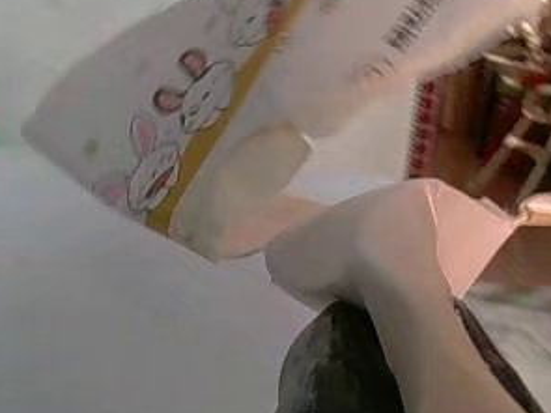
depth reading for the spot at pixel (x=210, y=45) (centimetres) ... 15.4
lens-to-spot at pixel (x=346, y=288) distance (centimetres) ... 8.2
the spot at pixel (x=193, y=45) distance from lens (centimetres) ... 15.6
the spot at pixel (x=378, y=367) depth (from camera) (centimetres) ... 6.8
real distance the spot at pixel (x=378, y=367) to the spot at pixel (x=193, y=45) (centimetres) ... 10.3
